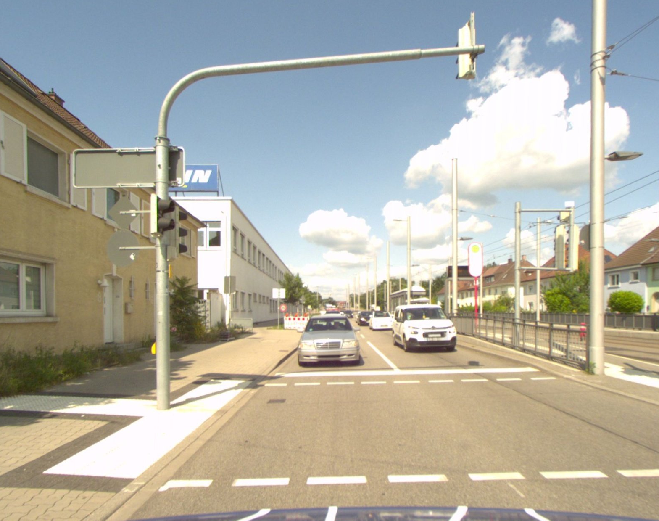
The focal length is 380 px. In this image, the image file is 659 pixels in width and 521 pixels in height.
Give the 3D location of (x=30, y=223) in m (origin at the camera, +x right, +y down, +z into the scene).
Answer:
(-6.74, -0.77, 8.95)

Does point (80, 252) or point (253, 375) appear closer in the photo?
point (253, 375)

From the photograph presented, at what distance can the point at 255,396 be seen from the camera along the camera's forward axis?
288 inches

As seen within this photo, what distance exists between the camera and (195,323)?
16.6 m

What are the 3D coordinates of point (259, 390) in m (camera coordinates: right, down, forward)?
(-1.48, 2.79, 7.90)

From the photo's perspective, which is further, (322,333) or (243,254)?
(243,254)

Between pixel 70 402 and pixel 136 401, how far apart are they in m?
1.07

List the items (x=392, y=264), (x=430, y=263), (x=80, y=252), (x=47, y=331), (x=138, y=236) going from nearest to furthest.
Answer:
(x=47, y=331) → (x=80, y=252) → (x=138, y=236) → (x=392, y=264) → (x=430, y=263)

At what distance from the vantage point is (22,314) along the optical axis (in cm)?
871

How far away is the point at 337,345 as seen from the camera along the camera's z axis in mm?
10489

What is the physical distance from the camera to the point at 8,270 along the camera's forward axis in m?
8.51

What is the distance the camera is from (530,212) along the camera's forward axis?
466 inches

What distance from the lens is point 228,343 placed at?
1746 cm

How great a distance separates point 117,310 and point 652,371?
1491 cm

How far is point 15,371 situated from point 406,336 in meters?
11.1

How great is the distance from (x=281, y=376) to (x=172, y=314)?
9.42m

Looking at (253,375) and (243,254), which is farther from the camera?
(243,254)

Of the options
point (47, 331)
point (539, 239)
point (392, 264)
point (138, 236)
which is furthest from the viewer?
point (392, 264)

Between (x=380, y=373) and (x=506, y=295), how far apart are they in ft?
206

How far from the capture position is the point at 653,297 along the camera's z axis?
37.7m

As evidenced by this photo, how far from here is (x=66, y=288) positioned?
9940 mm

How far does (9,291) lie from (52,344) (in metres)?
1.55

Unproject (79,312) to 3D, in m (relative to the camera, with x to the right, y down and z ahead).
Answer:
(-6.77, 1.44, 10.38)
